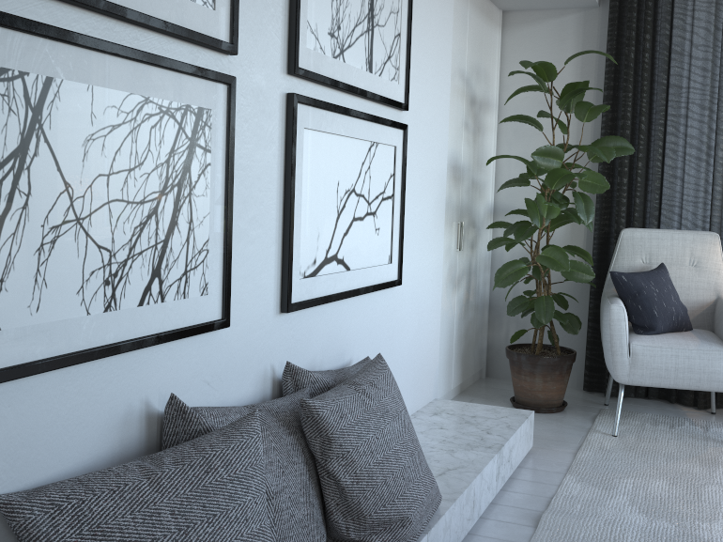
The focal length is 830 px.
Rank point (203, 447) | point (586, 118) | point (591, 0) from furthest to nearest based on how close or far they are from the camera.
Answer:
point (591, 0)
point (586, 118)
point (203, 447)

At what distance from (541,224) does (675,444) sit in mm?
1015

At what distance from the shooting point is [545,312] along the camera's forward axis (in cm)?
350

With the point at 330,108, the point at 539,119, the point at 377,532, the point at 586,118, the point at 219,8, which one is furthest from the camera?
the point at 539,119

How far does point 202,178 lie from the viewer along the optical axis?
1643 mm

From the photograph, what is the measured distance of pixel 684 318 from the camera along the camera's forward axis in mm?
3465

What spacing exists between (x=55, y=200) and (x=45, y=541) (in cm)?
50

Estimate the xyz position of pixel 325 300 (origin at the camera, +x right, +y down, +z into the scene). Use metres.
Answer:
(-0.09, 0.08, 2.19)

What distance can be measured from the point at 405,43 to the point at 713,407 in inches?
88.3

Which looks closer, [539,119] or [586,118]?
[586,118]

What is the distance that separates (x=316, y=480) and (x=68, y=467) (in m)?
0.57

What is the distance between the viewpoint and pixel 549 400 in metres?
3.64

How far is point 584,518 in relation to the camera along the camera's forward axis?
2.41 metres

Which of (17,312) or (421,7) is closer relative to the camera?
(17,312)

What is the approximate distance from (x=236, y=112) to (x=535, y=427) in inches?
84.6

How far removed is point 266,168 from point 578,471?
5.40 feet

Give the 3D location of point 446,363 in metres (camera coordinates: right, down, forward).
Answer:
(0.38, 0.41, 3.69)

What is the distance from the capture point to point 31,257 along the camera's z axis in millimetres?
1252

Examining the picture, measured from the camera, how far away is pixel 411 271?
2868 mm

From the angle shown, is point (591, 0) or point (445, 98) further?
point (591, 0)

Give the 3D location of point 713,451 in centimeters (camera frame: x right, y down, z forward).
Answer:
(134, 69, 313)

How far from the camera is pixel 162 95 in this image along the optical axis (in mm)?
1509

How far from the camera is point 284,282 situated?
1997 mm
